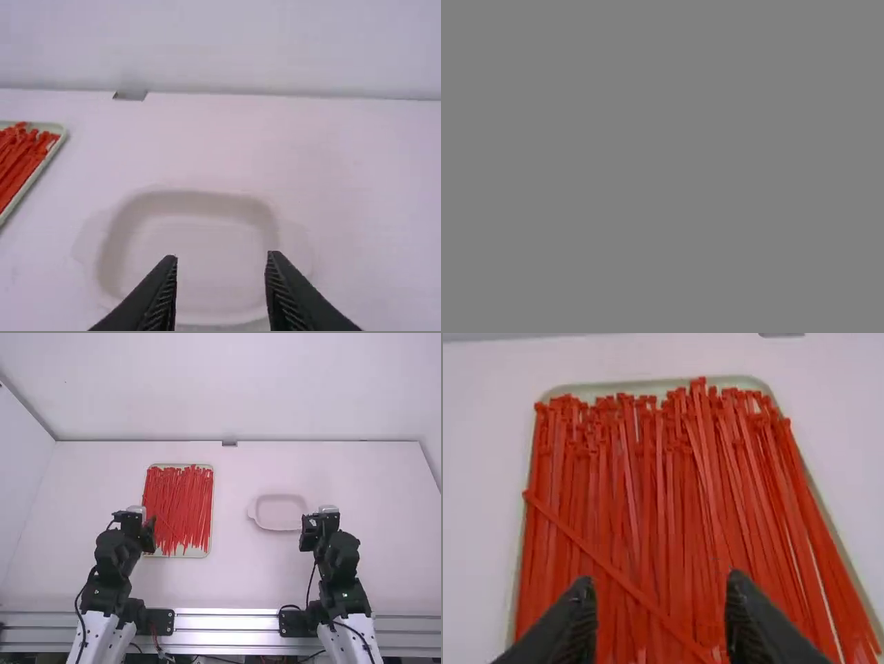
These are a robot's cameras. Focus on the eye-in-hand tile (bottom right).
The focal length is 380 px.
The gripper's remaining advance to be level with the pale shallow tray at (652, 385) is 14.1in.
